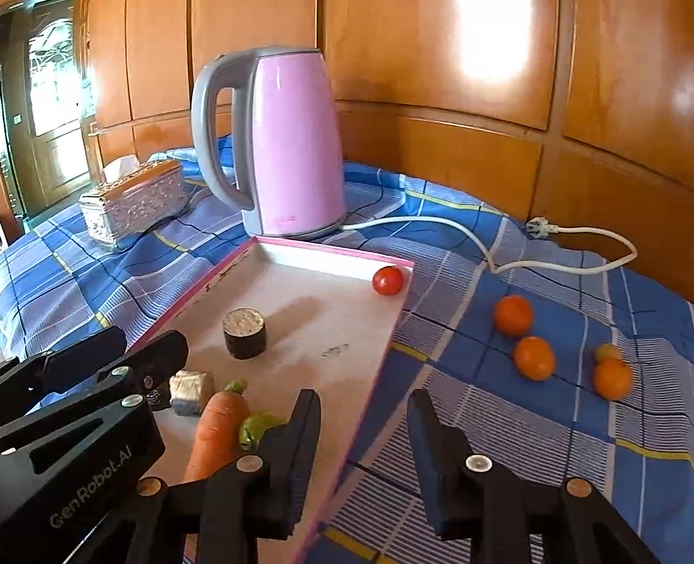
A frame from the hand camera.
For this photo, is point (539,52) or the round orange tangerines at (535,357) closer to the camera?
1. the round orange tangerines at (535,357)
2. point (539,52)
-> 1. the round orange tangerines at (535,357)
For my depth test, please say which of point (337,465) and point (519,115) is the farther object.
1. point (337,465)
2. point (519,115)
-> 2. point (519,115)
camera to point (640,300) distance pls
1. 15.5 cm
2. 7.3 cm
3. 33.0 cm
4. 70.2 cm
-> 3. 33.0 cm
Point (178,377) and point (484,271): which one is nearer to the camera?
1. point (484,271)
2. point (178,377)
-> 2. point (178,377)
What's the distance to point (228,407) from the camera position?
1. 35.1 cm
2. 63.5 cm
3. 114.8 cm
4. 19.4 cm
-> 4. 19.4 cm
